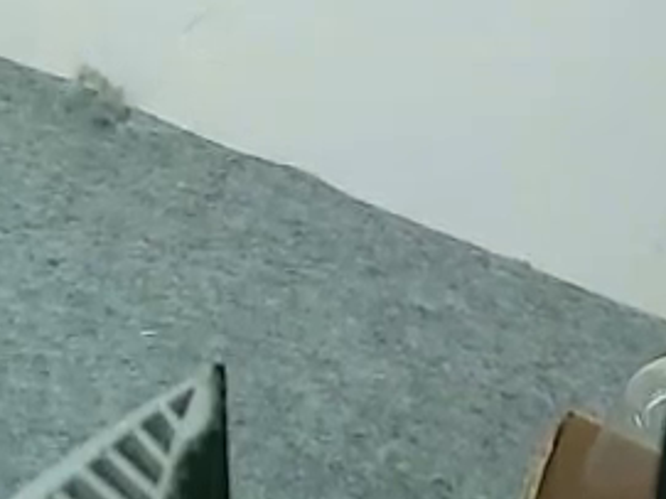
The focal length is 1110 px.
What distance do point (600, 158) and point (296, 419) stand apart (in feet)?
0.624

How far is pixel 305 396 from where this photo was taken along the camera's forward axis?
38.6 cm

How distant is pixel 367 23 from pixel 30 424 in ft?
0.745

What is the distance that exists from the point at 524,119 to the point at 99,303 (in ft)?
0.655

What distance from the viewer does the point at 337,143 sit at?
0.504 meters

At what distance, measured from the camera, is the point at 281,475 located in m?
0.352

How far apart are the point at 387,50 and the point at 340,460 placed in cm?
19.2

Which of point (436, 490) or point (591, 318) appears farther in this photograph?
point (591, 318)

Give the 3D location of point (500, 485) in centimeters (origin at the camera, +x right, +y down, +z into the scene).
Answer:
(5.7, 8.0, 37.8)

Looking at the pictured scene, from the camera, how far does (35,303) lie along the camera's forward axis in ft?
1.263

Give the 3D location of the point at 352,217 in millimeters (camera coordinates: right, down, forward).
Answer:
(9, -14, 496)

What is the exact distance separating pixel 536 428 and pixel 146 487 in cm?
32.3

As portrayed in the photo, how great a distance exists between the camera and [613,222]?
0.489m

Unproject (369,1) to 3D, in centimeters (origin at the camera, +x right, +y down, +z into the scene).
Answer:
(1.6, -10.5, 46.8)

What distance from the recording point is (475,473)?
38.0 centimetres

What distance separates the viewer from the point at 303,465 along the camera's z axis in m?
0.358

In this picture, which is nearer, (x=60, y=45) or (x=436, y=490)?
(x=436, y=490)

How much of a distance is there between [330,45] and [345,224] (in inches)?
3.10

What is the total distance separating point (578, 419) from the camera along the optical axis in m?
0.331

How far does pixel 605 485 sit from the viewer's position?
1.030 feet

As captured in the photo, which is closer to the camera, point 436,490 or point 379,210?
point 436,490
